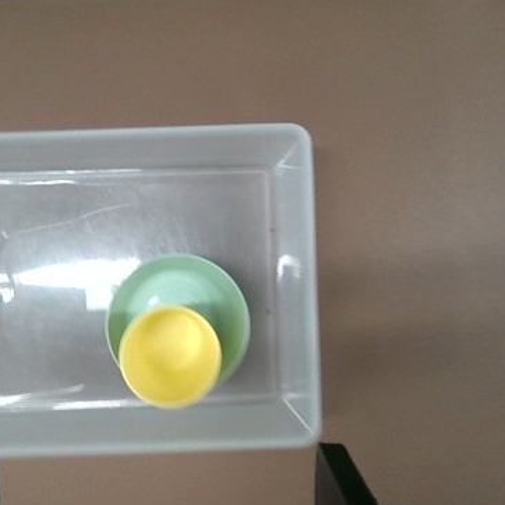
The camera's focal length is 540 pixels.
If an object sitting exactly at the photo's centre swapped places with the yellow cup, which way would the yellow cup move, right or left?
right
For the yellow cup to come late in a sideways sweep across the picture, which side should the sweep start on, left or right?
right
